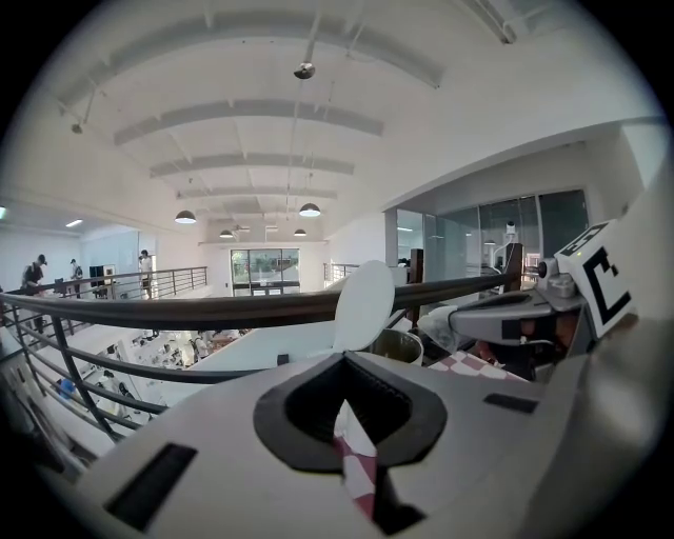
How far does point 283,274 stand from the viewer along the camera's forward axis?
5.779m

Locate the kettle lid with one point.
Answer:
(364, 304)

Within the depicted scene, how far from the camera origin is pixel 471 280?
0.641 m

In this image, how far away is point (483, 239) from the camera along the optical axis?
262.2cm

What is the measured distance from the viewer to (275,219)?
18.647 feet

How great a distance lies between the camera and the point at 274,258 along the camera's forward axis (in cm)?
563.3

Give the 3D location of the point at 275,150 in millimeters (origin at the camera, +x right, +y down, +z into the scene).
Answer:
(-1468, -2830, 2954)

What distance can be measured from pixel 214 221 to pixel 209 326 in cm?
666.6

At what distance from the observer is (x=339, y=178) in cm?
415.6

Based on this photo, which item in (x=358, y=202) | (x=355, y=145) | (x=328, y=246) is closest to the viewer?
(x=355, y=145)

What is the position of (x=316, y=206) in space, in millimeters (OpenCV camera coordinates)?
(-539, -1554, 3517)

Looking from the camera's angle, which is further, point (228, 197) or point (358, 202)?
point (228, 197)

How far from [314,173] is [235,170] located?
209.8 centimetres

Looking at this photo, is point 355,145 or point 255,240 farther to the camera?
point 255,240

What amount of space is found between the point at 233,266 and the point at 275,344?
4.675 meters

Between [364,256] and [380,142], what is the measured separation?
8.640ft

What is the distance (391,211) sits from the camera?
10.651 ft

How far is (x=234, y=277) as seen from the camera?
518.1cm
